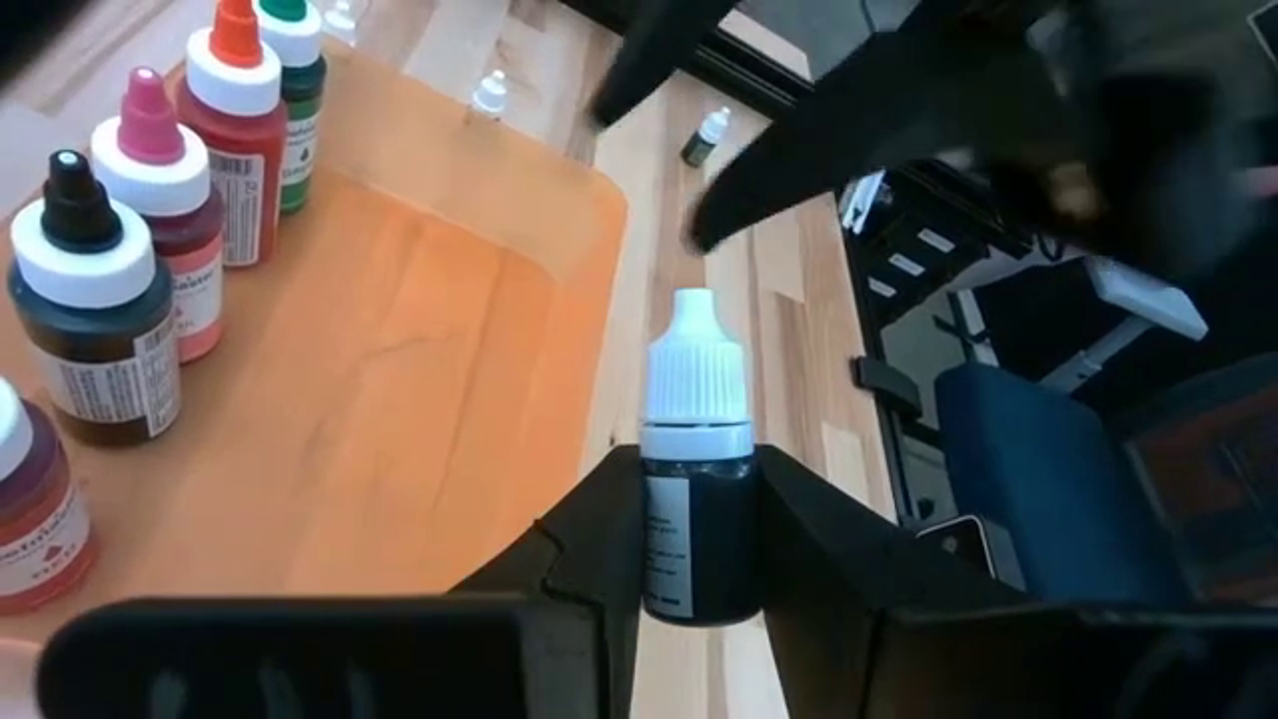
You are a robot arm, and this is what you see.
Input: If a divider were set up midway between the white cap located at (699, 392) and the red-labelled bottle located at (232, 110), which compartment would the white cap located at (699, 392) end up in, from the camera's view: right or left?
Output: right
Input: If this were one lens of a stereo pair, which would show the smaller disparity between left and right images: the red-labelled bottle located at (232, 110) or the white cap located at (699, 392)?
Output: the red-labelled bottle
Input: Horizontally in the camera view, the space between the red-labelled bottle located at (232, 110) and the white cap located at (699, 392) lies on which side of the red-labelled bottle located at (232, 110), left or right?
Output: right
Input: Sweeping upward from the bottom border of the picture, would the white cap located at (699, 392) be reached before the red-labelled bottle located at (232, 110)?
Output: yes
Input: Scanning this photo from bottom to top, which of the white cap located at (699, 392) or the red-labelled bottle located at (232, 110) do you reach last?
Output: the red-labelled bottle
